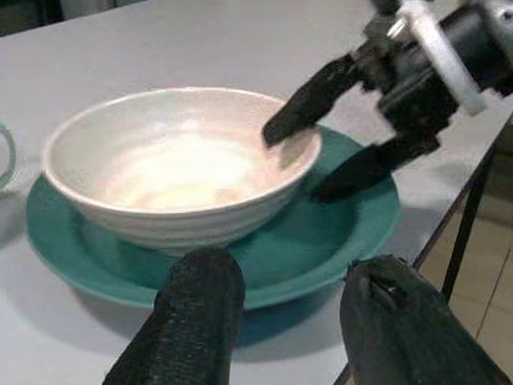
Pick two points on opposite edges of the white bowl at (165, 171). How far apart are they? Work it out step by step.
Actual span ~ 14.4 cm
Edge pixels: (45, 171), (306, 171)
Span in pixels = 306 - 45 = 261 px
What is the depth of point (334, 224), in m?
0.32
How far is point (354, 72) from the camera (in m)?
0.28
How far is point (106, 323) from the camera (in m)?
0.27
